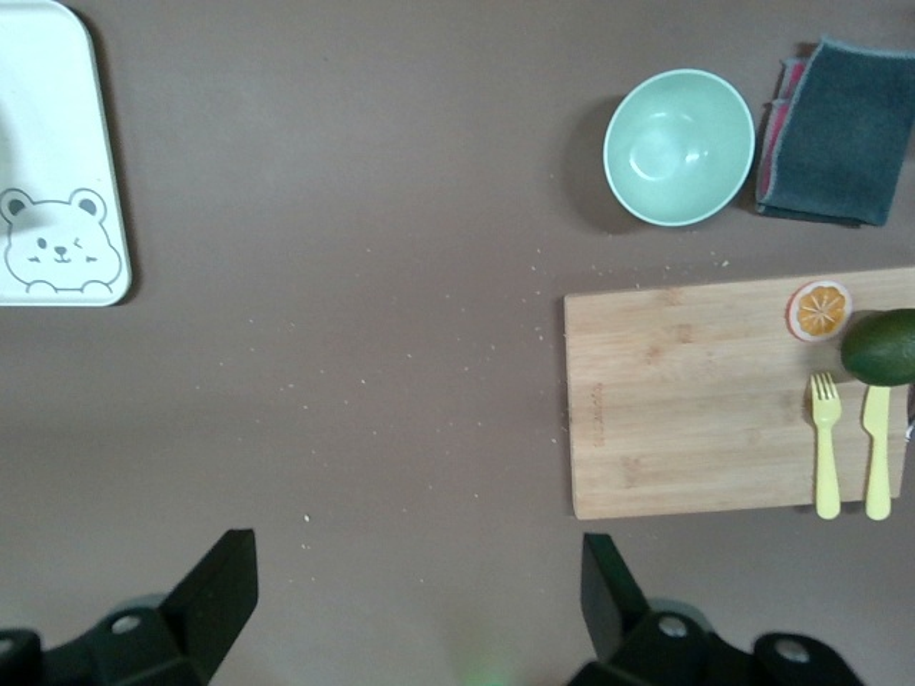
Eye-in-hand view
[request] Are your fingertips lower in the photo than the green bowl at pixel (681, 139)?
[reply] Yes.
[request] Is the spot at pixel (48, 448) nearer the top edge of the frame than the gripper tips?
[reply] Yes.
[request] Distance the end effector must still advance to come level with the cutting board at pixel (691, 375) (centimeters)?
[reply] 36.5 cm in the pointing direction.
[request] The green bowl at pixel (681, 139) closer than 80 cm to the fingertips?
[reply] yes
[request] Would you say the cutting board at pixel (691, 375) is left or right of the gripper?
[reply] Going by the photo, right.
